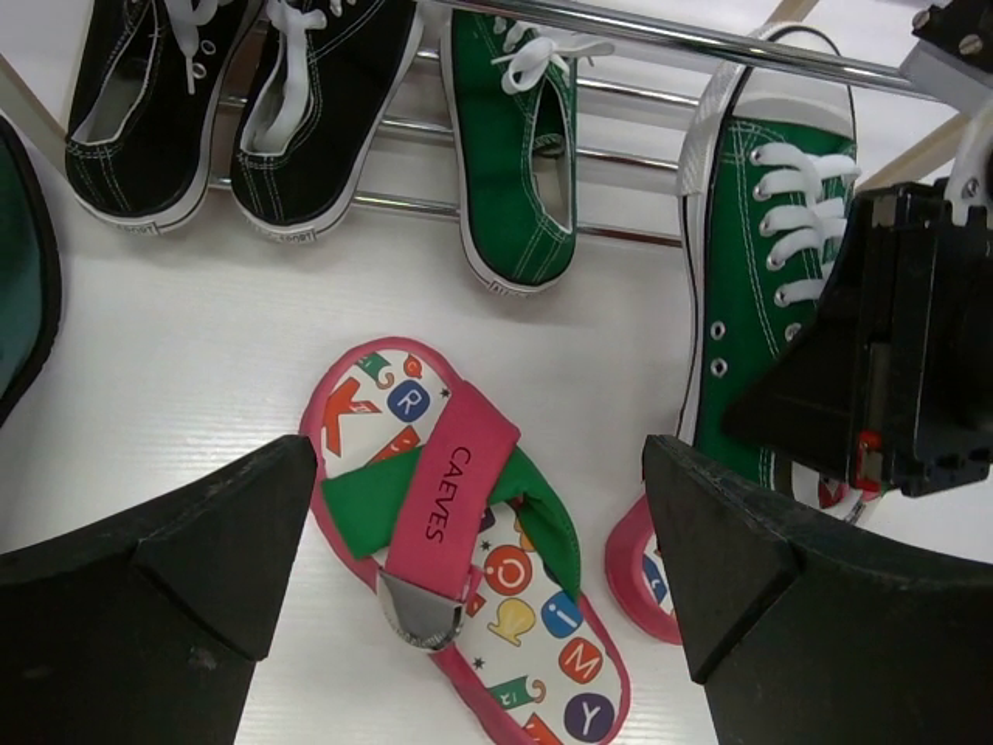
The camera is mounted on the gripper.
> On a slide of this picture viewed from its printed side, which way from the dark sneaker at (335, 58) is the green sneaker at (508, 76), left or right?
right
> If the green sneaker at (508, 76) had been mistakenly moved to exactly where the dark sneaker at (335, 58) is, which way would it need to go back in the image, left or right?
right
